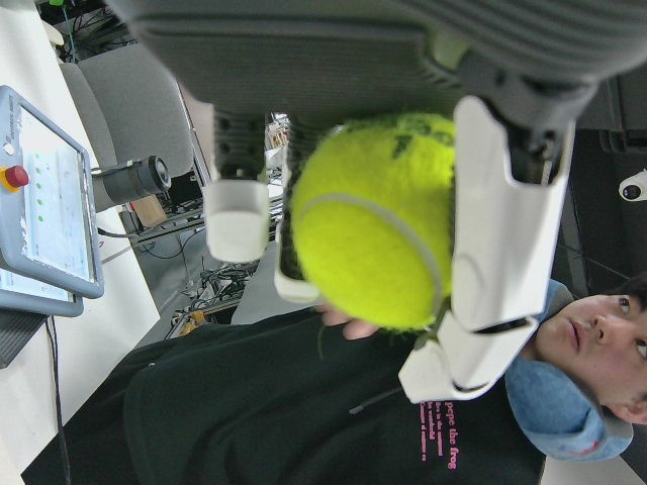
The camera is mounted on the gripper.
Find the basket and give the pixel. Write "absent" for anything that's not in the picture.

absent

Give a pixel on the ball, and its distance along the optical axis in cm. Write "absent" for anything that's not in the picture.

(375,228), 9.8 cm

